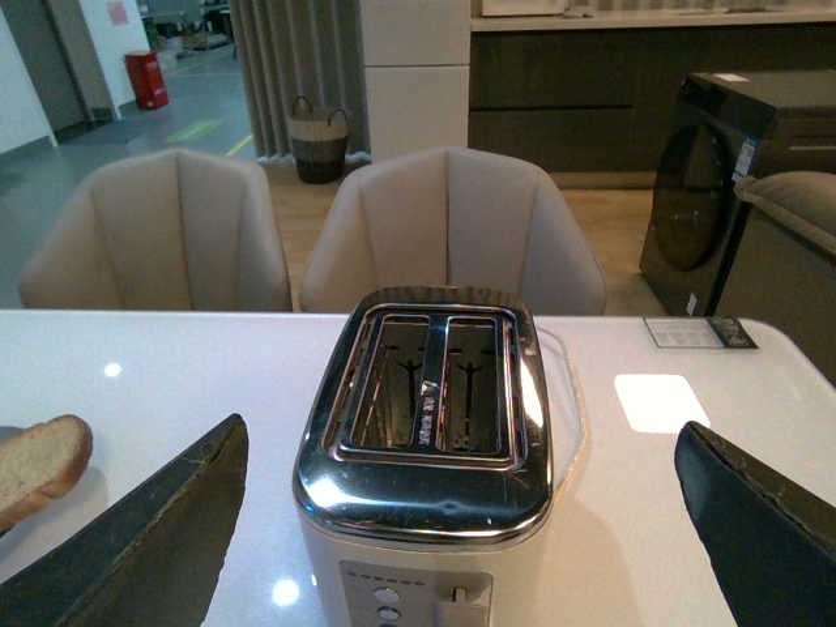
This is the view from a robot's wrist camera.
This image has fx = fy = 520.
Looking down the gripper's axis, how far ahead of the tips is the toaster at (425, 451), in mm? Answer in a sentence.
Along the tool axis, the toaster at (425, 451) sits beyond the tool tip by 148 millimetres.

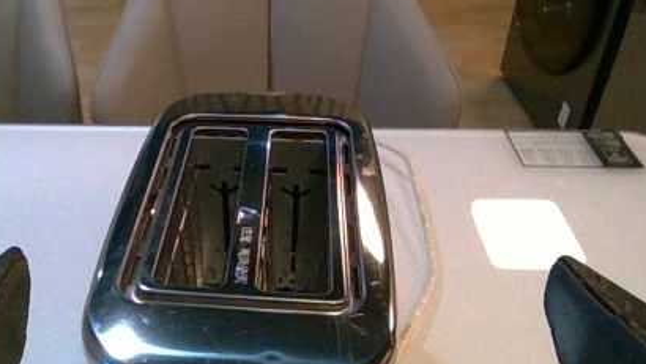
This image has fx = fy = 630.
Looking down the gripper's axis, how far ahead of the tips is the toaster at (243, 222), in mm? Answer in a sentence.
Along the tool axis, the toaster at (243, 222) sits beyond the tool tip by 197 millimetres.

